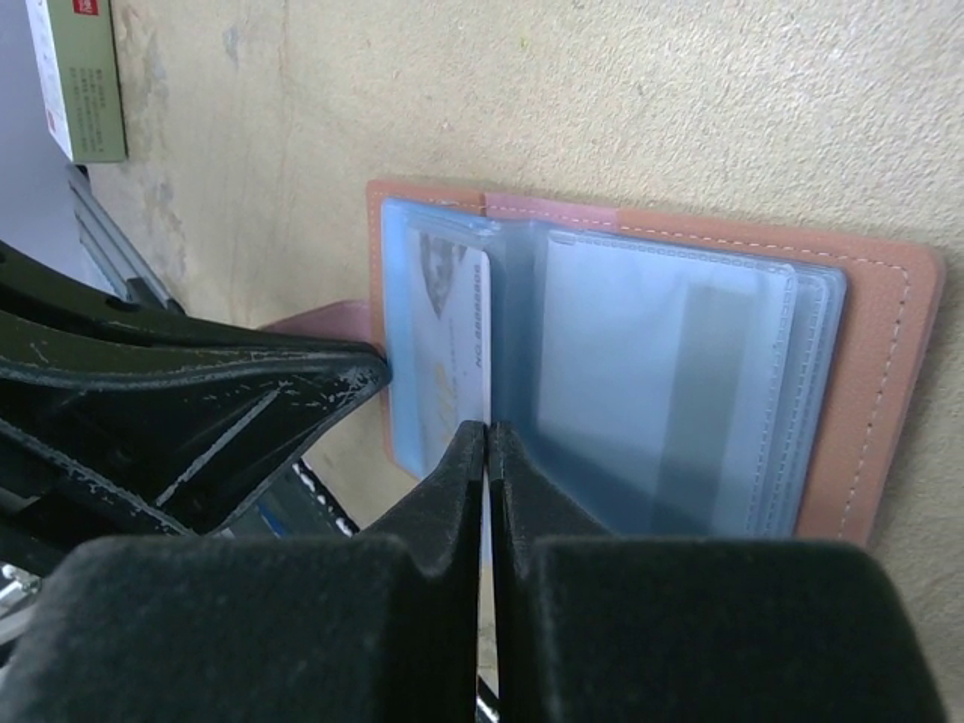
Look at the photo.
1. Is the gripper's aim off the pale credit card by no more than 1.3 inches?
yep
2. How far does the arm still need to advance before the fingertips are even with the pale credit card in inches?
approx. 1.2 inches
